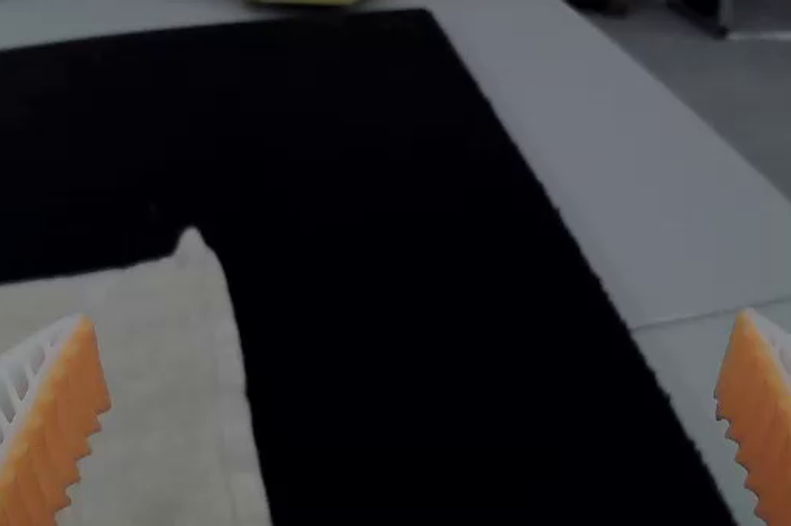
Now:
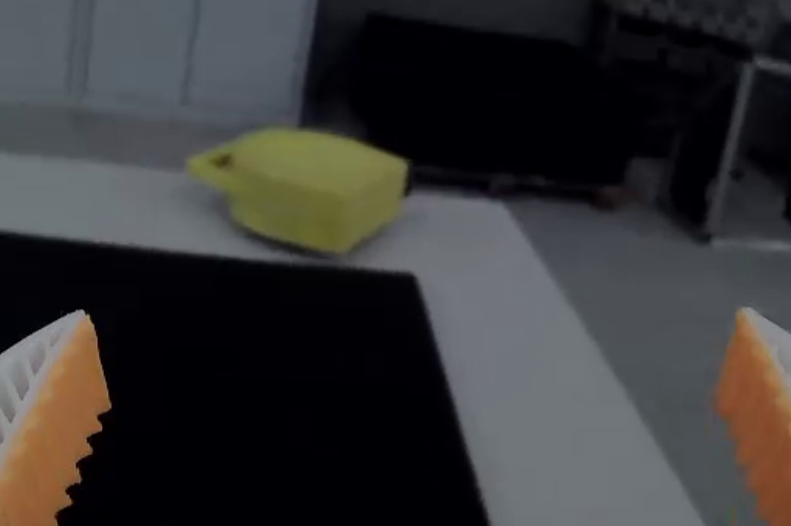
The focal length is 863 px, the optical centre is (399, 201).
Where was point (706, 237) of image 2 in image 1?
[722, 31]
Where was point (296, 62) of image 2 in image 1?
out of view
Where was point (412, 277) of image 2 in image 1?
[425, 12]
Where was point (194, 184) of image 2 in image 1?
out of view
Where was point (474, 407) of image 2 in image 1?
[512, 104]
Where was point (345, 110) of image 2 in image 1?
out of view
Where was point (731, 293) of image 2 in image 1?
[762, 81]
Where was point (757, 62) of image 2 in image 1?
out of view
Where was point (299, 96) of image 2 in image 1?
out of view
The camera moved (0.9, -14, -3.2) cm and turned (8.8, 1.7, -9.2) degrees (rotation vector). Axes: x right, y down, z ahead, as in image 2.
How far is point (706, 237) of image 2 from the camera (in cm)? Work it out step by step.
Same point in image 1: (722, 31)
Lens distortion: too large to triangulate
Estimated depth ≈ 334.1 cm
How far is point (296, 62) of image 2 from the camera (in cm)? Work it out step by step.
Same point in image 1: out of view, so can't triangulate
Estimated depth ≈ 347.7 cm
